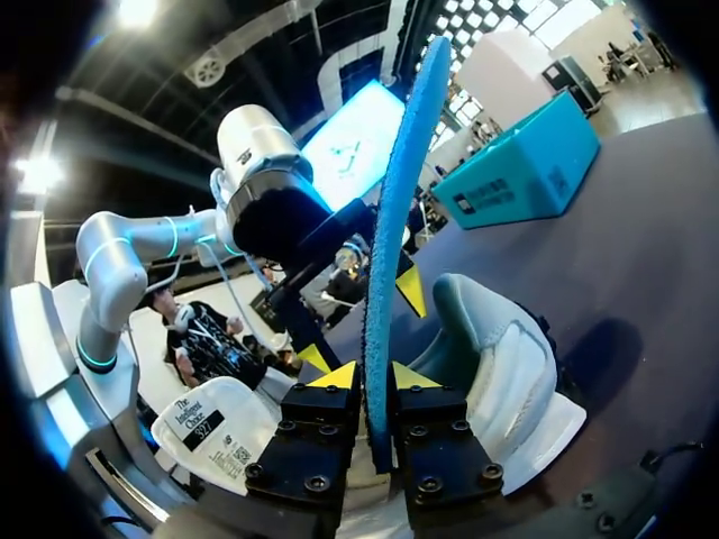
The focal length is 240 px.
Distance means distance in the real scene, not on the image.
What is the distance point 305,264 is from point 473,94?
22.120ft

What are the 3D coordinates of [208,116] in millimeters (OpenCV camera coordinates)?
(-3512, -3372, 3165)

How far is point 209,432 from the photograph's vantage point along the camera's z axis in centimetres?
9.1

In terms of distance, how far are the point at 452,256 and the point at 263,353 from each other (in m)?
3.34

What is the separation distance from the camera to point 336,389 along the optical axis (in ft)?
0.27

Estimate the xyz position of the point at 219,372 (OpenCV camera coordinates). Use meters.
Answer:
(-0.914, 0.564, 1.087)

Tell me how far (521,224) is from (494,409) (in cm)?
39.1

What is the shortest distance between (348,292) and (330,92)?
17.267 feet

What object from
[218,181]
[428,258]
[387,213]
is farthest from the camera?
[428,258]

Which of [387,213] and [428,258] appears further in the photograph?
[428,258]

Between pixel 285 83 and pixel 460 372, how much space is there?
6030mm

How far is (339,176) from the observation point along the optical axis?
1666mm

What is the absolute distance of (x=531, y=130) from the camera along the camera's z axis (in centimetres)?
25.0

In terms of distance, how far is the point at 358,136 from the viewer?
1507 millimetres

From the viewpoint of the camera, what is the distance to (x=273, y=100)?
3936mm

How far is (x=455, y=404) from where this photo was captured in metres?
0.07

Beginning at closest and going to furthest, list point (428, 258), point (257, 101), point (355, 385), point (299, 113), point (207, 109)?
1. point (355, 385)
2. point (428, 258)
3. point (207, 109)
4. point (257, 101)
5. point (299, 113)

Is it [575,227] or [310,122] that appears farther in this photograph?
[310,122]

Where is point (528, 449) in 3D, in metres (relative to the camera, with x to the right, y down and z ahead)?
(0.079, 0.090, 0.077)

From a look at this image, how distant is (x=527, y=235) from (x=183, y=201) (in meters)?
6.46

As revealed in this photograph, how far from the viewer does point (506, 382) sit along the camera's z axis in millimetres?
81

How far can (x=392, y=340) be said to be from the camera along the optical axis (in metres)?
0.41

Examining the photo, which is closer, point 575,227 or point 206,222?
point 575,227
